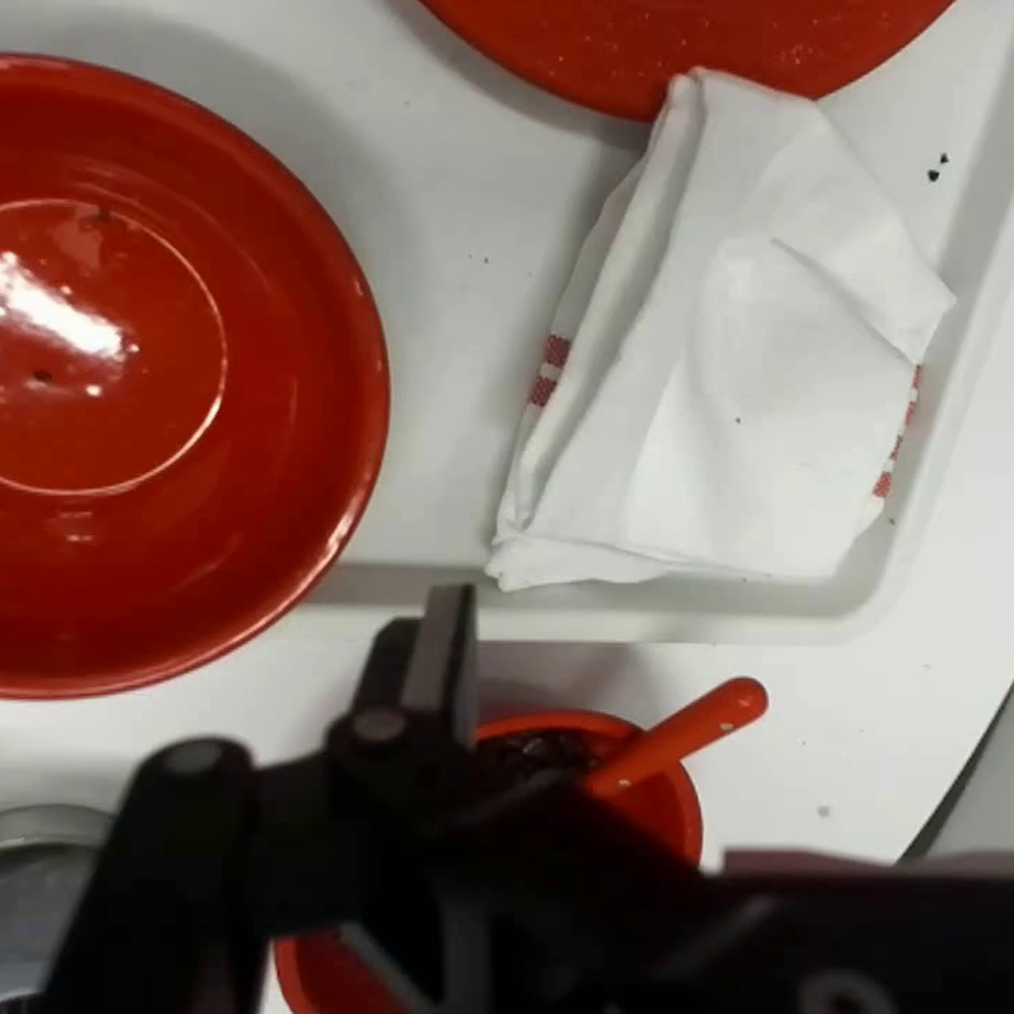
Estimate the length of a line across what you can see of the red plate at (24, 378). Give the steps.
True size ≈ 15.8 cm
Edge pixels: (22, 57), (22, 695)
Size in pixels = 695 − 57 = 638 px
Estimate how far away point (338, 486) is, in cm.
29.8
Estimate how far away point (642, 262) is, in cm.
30.6
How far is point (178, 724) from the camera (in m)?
0.359
